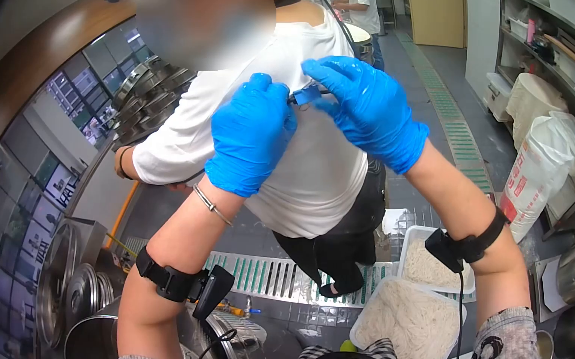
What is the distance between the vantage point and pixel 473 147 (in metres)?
1.50

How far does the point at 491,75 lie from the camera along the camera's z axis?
127.7 cm

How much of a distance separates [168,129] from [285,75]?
189 millimetres

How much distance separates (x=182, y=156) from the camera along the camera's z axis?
0.970 ft

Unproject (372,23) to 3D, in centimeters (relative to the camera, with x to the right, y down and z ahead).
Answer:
(77.8, -149.8, 172.8)

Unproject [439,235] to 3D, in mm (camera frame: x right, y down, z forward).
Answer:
(201, 74, 253)

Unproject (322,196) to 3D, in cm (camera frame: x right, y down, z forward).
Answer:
(6.8, 3.2, 44.4)

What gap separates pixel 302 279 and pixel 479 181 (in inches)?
60.77

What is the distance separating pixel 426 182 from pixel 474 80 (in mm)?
2531

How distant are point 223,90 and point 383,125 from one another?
172mm

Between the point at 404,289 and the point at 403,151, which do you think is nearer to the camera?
the point at 403,151

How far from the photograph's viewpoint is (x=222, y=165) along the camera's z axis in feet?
0.71

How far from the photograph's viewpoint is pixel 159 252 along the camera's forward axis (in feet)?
0.66

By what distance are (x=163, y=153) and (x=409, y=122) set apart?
0.32 meters

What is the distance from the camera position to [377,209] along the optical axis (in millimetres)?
550

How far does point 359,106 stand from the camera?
0.19m

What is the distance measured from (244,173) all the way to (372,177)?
384 millimetres

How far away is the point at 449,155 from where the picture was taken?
1.63 metres

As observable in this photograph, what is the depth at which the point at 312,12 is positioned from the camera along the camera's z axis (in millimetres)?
289
